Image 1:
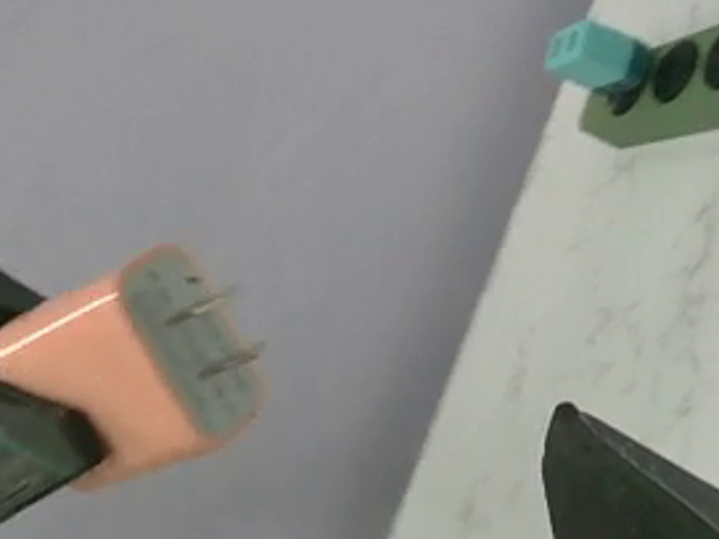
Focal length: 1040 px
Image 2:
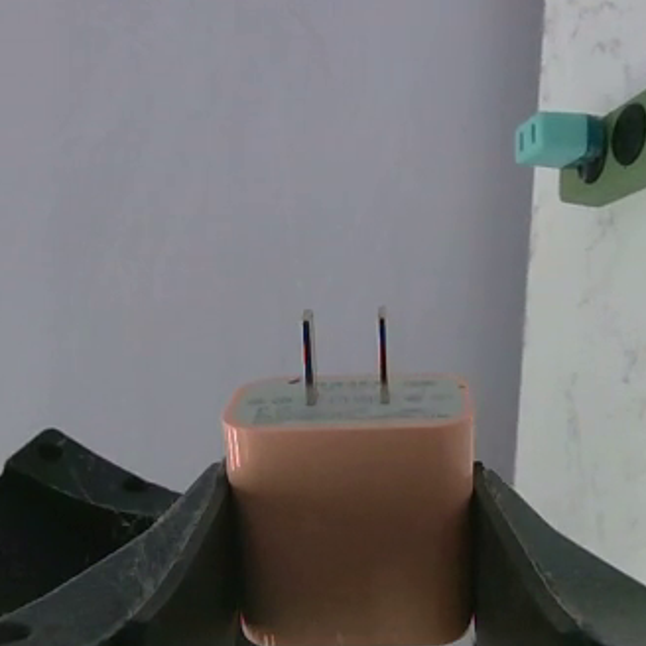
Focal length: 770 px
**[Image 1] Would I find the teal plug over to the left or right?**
right

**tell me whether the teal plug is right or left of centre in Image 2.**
right

